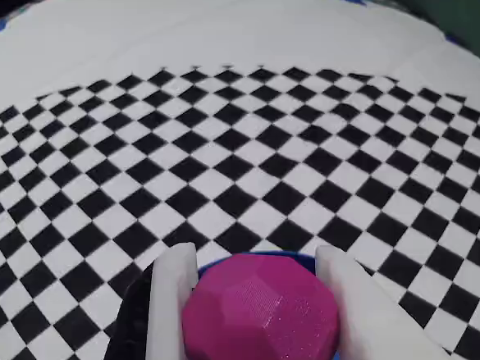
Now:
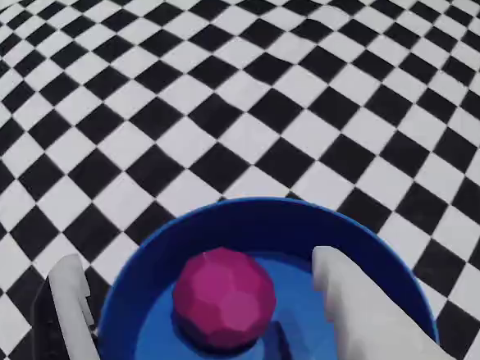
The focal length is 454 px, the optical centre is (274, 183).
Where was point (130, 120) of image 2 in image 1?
[164, 201]
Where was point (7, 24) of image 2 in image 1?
[48, 109]
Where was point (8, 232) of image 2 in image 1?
[59, 279]
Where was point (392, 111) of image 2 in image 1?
[377, 197]
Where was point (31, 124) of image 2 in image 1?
[78, 197]
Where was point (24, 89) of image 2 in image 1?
[69, 168]
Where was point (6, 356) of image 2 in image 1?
out of view
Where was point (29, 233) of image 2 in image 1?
[78, 281]
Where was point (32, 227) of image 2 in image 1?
[81, 277]
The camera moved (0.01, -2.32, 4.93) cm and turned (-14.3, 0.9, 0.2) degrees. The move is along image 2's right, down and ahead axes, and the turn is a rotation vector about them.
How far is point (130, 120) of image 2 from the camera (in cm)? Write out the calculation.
In image 1: (164, 201)
Lens distortion: too large to triangulate
Depth ≈ 20.3 cm
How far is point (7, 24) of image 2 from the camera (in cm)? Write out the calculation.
In image 1: (48, 109)
Lens distortion: too large to triangulate
Depth ≈ 24.9 cm
